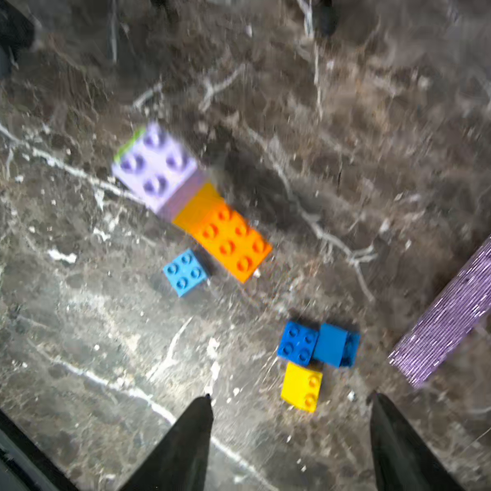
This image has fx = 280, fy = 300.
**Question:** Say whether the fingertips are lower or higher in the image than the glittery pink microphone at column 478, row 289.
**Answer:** lower

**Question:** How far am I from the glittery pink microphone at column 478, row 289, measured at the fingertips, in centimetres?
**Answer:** 23.8 centimetres

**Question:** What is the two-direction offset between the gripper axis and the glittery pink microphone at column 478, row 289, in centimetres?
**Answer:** 17.6 centimetres right, then 5.4 centimetres down

